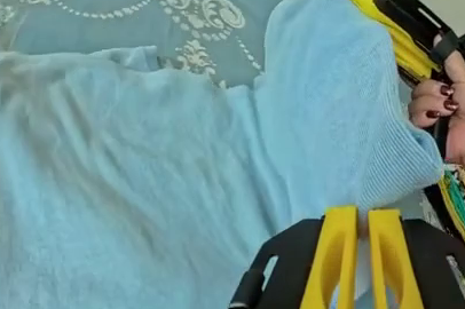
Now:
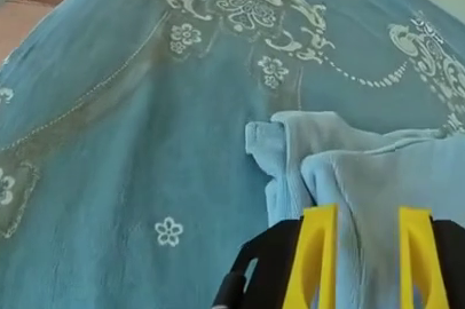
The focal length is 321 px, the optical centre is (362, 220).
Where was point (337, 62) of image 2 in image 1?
[66, 1]
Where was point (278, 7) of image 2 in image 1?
out of view
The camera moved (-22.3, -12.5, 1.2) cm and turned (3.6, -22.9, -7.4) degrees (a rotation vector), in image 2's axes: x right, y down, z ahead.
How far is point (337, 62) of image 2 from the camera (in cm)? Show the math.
Match in image 1: (66, 1)
Lens distortion: too large to triangulate
Depth ≈ 45.3 cm
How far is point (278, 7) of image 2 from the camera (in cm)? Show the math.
Match in image 1: out of view, so can't triangulate
Depth ≈ 43.8 cm
